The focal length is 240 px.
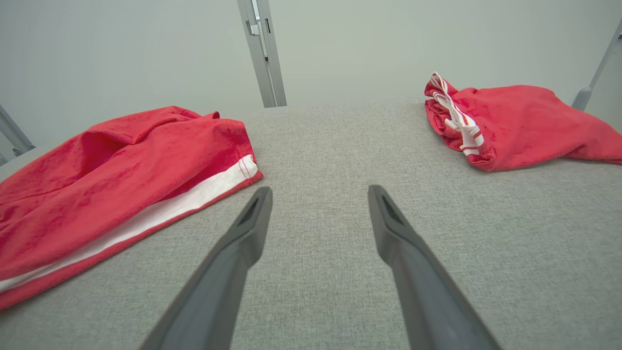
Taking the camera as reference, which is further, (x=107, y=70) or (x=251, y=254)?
(x=107, y=70)

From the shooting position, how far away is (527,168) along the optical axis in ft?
0.791

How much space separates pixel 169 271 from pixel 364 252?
0.162 meters

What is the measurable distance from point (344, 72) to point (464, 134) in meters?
0.530

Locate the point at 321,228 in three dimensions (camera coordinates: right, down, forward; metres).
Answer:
(0.010, 0.049, 0.212)

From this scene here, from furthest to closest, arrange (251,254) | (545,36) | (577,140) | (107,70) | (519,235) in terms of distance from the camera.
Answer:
(107,70)
(545,36)
(577,140)
(519,235)
(251,254)

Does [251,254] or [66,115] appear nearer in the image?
[251,254]

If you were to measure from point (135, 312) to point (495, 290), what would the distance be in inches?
10.39

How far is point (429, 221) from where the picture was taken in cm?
20.6

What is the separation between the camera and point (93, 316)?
0.585 feet

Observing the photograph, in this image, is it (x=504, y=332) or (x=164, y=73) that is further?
(x=164, y=73)

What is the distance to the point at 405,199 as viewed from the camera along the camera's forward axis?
226mm

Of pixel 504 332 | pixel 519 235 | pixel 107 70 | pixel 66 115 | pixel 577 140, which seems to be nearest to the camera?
pixel 504 332

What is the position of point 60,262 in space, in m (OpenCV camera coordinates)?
(-0.221, 0.079, 0.200)

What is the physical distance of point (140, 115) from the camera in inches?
13.01

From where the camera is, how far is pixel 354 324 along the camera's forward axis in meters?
0.158

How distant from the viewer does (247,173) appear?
257 millimetres

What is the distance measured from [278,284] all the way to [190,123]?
0.221 metres

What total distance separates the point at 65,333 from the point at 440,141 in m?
0.405

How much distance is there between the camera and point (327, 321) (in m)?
0.161

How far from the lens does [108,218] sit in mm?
216

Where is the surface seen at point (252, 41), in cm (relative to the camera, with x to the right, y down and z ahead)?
(-16.4, -37.6, 67.5)

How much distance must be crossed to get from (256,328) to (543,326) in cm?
18.7
